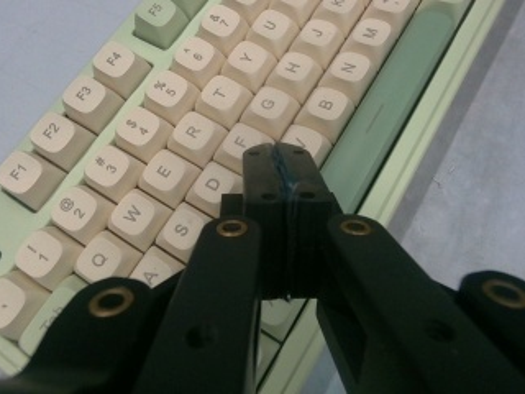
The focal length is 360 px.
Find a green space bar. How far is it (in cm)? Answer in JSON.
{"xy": [351, 166], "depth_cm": 12.3}
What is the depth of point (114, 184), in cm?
12.7
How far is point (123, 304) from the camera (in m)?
0.061
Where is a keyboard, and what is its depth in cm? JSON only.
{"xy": [327, 76], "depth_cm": 13.8}
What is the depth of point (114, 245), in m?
0.122
